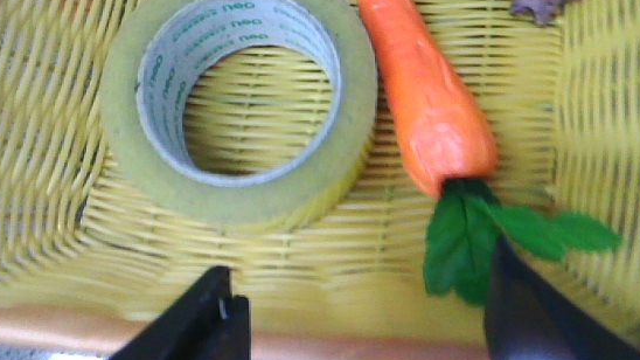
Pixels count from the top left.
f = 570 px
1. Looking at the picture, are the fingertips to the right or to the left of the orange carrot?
left
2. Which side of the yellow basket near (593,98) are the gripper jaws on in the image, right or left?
left
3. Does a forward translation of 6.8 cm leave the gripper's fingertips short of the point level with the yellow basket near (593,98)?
Yes
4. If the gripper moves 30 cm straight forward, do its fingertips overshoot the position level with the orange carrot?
Yes
